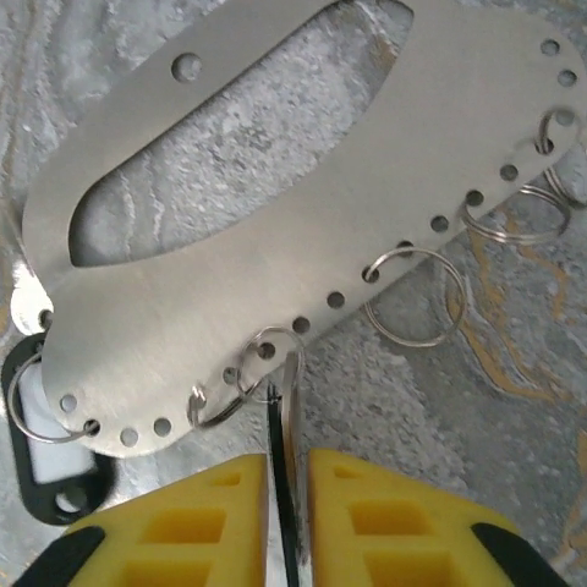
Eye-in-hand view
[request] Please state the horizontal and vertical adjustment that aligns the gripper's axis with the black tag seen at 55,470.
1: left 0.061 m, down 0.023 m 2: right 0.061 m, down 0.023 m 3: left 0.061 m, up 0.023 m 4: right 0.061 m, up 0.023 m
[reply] 1
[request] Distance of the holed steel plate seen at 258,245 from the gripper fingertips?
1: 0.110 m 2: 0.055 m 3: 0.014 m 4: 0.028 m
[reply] 2
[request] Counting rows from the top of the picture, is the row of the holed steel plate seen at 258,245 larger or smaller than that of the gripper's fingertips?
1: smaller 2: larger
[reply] 1
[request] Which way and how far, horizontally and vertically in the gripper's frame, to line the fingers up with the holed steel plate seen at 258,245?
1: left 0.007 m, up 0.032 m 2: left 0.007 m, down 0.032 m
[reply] 1
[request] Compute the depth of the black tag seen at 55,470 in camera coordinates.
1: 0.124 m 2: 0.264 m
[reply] 1
